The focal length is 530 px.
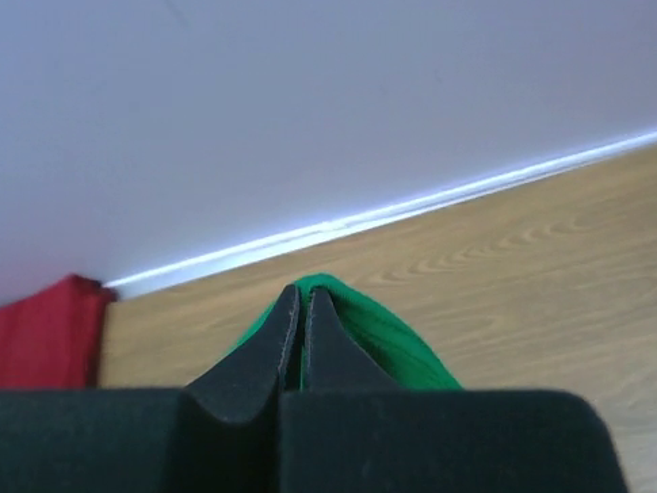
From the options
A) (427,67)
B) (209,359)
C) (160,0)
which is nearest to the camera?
(160,0)

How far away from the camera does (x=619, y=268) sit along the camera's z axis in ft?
1.615

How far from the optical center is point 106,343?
2.334 ft

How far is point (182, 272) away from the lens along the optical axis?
2.326 feet

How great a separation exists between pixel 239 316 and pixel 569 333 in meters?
0.363

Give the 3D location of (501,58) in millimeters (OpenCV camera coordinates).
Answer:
(143, -155, 433)

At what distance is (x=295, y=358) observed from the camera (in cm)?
10.0

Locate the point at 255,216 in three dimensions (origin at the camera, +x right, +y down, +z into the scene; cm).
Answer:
(-8.6, -3.6, 62.6)

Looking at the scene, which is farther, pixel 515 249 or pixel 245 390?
pixel 515 249

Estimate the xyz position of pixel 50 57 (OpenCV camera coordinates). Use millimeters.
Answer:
(-211, -143, 395)

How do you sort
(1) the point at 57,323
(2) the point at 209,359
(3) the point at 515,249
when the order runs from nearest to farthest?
(3) the point at 515,249 → (2) the point at 209,359 → (1) the point at 57,323

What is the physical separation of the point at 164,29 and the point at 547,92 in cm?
33.2

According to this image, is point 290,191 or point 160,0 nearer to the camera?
point 160,0

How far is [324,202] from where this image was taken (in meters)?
0.611

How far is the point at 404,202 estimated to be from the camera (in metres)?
0.612

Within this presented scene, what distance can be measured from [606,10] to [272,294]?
17.19 inches

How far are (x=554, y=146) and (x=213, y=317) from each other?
17.16 inches

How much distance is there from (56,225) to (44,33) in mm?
294

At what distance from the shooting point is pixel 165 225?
24.84 inches

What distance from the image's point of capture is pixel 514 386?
0.490m

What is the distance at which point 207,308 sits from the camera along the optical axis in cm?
66.6

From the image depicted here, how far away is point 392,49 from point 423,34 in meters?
0.027
